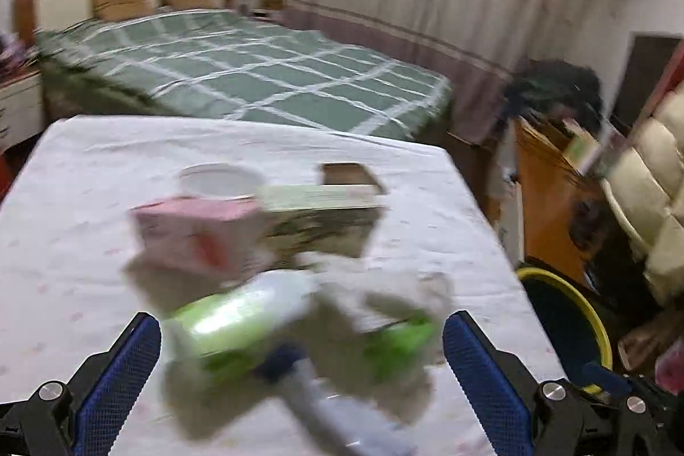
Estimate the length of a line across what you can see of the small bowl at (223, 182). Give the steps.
True span: about 8.9 cm
Edge pixels: (178, 181), (265, 181)
Apparent span = 265 - 178 = 87 px
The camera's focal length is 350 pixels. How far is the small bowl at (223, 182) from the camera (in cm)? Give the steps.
Depth = focal length * true span / apparent span = 350 * 8.9 / 87 = 35.8 cm
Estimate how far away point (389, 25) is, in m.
2.749
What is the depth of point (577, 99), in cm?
163.0
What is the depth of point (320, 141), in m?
0.514
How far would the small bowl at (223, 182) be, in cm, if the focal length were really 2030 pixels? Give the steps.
Depth = focal length * true span / apparent span = 2030 * 8.9 / 87 = 207.7 cm
